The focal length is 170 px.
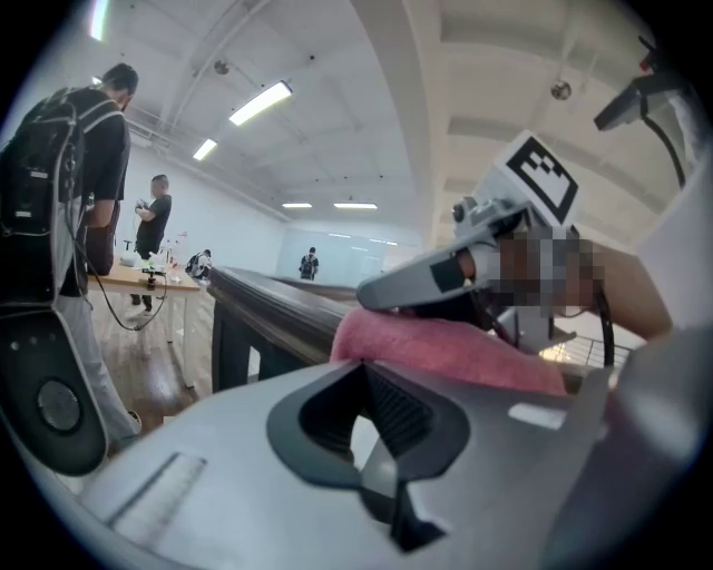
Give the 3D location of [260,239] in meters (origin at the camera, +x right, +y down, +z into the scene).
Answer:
(-3.423, -1.283, 5.308)

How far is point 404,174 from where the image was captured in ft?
11.324

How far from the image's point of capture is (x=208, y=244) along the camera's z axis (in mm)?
3745

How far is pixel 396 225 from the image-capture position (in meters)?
4.935

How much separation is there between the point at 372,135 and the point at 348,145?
0.602 metres

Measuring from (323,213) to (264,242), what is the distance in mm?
2336

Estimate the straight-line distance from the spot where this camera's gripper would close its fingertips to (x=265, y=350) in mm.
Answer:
117

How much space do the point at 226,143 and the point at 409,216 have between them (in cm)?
535.0

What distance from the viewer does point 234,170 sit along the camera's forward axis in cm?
358.9

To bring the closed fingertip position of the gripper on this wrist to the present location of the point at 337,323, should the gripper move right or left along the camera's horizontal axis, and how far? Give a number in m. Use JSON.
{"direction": "left", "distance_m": 0.025}

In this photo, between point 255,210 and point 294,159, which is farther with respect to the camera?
point 255,210

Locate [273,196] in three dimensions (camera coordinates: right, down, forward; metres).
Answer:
(-2.889, -2.724, 5.053)

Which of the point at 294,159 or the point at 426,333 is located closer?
the point at 426,333

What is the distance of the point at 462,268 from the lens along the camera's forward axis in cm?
10.5

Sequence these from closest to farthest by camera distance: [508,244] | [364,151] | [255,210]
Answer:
[508,244], [364,151], [255,210]

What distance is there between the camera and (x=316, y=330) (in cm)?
12.7

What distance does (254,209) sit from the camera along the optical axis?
16.133 ft

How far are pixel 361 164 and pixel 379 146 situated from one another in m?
0.741

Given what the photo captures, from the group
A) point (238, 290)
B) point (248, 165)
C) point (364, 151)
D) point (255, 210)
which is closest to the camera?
point (238, 290)

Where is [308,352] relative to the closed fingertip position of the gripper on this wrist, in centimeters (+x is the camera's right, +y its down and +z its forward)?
(-5.0, 0.8, 1.8)

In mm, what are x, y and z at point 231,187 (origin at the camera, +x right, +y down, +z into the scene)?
(-3654, -2559, 3824)

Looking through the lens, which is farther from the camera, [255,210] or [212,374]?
[255,210]

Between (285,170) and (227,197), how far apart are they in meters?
1.918

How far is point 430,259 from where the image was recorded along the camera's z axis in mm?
108

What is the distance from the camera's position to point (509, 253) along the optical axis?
10.0cm

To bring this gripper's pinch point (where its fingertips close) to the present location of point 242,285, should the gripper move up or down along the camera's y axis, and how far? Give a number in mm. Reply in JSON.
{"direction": "up", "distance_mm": 43}

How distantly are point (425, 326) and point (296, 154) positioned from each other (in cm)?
470.0
